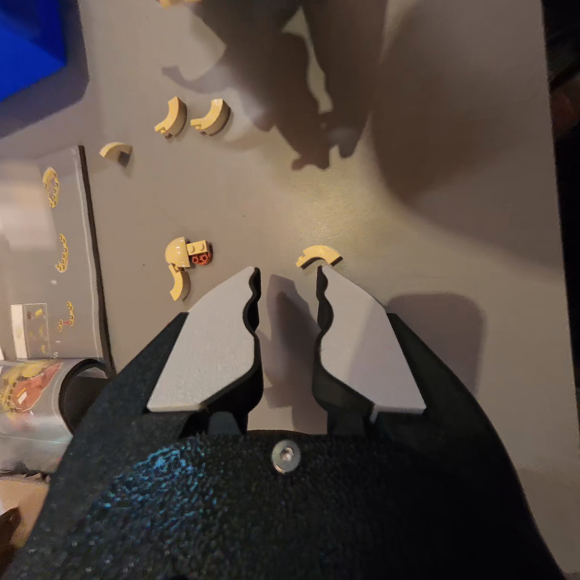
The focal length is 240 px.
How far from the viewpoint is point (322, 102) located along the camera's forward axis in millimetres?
143

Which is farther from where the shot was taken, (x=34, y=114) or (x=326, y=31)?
(x=34, y=114)

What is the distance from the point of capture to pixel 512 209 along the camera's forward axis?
12.1 cm

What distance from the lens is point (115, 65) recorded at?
18.5 centimetres

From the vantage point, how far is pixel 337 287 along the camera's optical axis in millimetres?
108

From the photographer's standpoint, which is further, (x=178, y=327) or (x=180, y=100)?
(x=180, y=100)

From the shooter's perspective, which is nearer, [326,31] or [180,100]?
[326,31]

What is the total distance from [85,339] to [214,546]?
0.241 meters

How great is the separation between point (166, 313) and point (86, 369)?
0.260 feet

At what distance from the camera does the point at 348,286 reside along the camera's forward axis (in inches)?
4.28

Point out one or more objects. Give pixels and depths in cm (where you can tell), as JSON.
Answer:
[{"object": "tan curved brick", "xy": [318, 256], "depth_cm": 14.8}, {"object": "instruction booklet", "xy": [62, 251]}, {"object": "blue bin", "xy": [31, 47], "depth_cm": 17.7}, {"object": "grey table", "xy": [282, 204], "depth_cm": 15.6}]

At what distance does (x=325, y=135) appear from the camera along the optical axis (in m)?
0.145

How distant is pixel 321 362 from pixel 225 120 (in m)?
0.169

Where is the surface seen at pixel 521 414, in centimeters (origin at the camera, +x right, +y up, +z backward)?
(12.1, -6.5, -12.7)

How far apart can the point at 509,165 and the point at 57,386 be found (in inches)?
12.29

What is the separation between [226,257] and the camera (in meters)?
0.171

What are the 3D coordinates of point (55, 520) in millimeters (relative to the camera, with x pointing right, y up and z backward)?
(-42, -41, -44)

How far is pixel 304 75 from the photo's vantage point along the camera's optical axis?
0.145 meters
